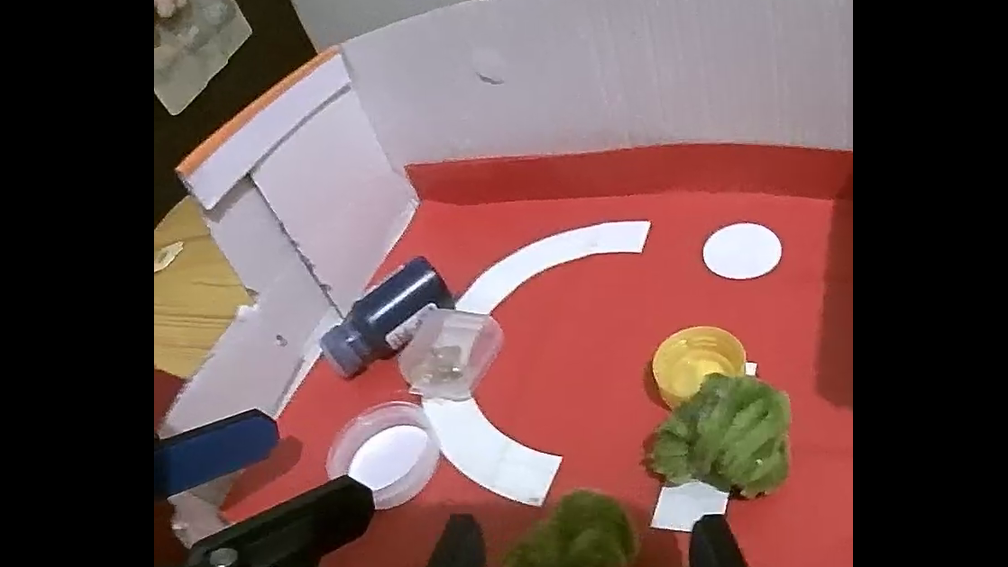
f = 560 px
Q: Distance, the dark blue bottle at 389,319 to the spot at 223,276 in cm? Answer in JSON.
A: {"answer_cm": 23.4}
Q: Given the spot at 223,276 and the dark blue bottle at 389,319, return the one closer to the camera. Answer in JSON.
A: {"answer": "dark blue bottle at 389,319"}
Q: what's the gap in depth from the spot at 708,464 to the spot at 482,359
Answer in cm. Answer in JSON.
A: {"answer_cm": 6.8}
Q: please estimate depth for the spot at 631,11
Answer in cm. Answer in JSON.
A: {"answer_cm": 20.0}
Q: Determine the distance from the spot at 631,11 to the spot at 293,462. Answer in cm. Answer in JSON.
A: {"answer_cm": 22.5}
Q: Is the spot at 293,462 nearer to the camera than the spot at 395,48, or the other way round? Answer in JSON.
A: {"answer": "spot at 293,462"}
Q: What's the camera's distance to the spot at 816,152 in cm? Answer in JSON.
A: {"answer_cm": 19.8}
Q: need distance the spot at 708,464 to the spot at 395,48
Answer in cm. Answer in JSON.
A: {"answer_cm": 22.7}
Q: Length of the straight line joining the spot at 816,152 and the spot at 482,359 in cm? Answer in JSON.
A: {"answer_cm": 15.7}
